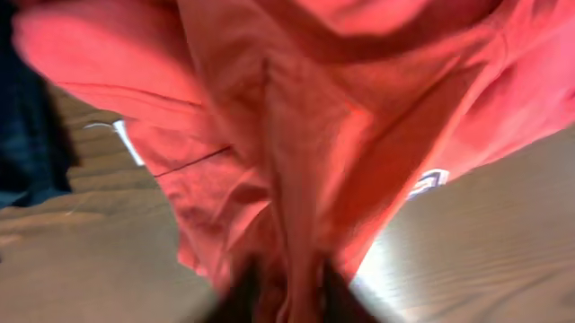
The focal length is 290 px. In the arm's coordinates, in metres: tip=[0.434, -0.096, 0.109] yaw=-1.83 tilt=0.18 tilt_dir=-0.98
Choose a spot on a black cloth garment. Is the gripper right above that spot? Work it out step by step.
Black cloth garment: at (34, 156)
Spot straight below the gripper: (272, 171)
Gap right in the image ≈ -0.133 m
Gap up in the image ≈ 0.012 m
Image right, in the arm's axes = (cos(yaw), sin(yaw)) = (cos(-1.83), sin(-1.83)) = (-0.256, -0.967)
Image up, in the arm's axes = (-sin(yaw), cos(yaw)) = (0.967, -0.256)
Move = gap right × image right + gap up × image up = -0.133 × (-0.256, -0.967) + 0.012 × (0.967, -0.256) = (0.046, 0.126) m
New position = tip + move = (0.434, -0.096) + (0.046, 0.126) = (0.480, 0.030) m
Distance to move = √(0.046² + 0.126²) = 0.134 m
Lined up (within 0.02 m)? 0.134 ≥ 0.02, so no
